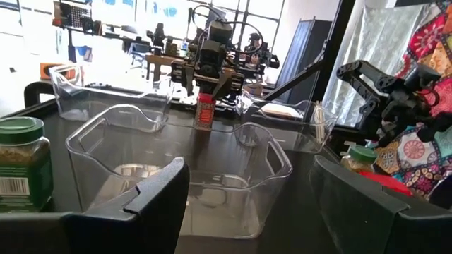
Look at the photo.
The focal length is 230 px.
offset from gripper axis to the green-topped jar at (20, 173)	23.4cm to the left / 7.3cm down
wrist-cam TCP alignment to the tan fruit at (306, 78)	not in frame
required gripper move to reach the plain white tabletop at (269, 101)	not in frame
